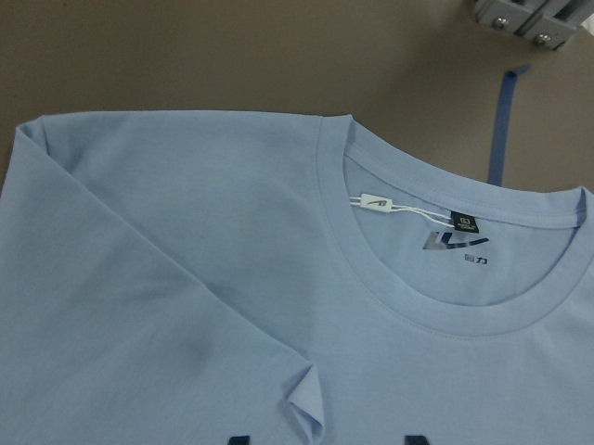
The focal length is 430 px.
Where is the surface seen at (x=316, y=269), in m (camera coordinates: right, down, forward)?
(0.010, 0.024, 0.234)

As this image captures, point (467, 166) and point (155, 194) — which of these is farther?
point (467, 166)

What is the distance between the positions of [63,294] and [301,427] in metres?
0.132

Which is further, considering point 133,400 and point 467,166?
point 467,166

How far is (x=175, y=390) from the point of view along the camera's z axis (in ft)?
0.670

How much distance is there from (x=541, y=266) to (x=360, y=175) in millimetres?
124

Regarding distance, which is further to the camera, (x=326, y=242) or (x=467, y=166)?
(x=467, y=166)

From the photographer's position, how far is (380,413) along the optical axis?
0.219 metres

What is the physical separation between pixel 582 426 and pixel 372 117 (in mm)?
213

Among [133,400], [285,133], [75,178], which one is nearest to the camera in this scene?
[133,400]

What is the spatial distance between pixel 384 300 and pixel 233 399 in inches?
3.69

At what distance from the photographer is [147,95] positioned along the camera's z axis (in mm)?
242

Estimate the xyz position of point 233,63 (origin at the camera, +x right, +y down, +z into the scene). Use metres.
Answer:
(-0.038, -0.096, 0.258)

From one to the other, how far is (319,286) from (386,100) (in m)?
0.126

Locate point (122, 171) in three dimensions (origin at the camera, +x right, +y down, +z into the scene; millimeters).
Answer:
(-93, -28, 228)

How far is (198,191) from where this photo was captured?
0.764 ft

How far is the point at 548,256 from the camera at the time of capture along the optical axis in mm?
264

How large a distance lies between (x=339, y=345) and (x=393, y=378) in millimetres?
34

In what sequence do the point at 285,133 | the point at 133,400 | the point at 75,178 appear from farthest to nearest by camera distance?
the point at 285,133
the point at 75,178
the point at 133,400

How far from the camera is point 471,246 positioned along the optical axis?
25.6cm

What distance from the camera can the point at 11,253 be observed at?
0.680ft

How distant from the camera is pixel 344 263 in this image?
9.36 inches

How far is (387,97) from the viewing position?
27.2 cm
